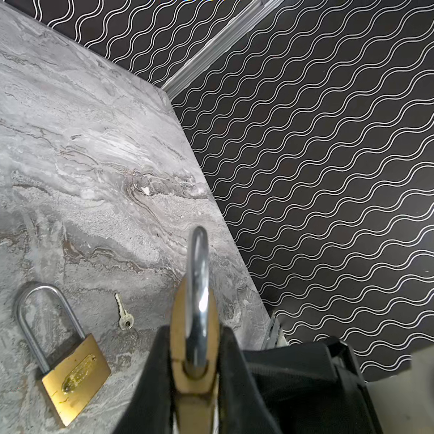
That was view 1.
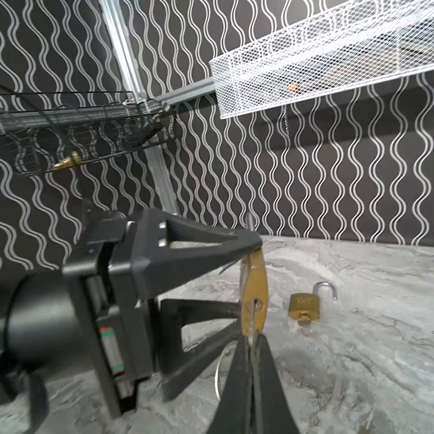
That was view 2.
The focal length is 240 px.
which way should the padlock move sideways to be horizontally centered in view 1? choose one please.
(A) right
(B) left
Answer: A
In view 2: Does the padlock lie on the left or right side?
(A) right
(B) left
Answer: A
